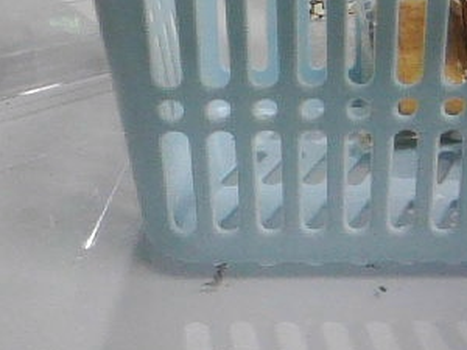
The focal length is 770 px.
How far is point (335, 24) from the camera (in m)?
0.293
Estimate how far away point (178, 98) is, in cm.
30.6
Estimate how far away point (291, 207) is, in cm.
33.4
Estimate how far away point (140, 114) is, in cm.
31.4
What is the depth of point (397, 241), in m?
0.341
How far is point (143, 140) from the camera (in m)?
0.321
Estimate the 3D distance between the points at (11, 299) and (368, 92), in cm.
18.6
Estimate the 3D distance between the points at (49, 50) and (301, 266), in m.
0.325
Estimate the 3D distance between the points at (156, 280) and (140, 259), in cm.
1.9
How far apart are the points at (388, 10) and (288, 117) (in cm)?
6.2
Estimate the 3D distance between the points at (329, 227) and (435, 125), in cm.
6.9
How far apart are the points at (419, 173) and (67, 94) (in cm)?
29.9
